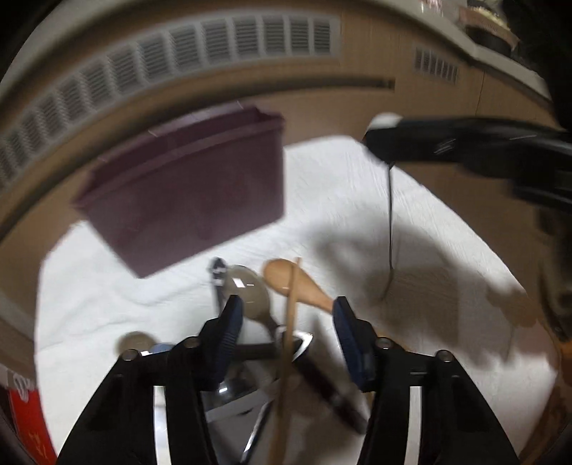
please estimate depth for the surface at 142,80

Around 15.5 cm.

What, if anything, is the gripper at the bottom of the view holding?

Nothing appears to be held

Please report the distance between the lens and the surface at 323,141.

The camera is 32.8 cm from the surface at 323,141.

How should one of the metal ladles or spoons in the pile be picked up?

Grip it by the handle

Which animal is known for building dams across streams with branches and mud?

The beaver is known for building dams across streams.

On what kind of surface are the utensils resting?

A white tabletop

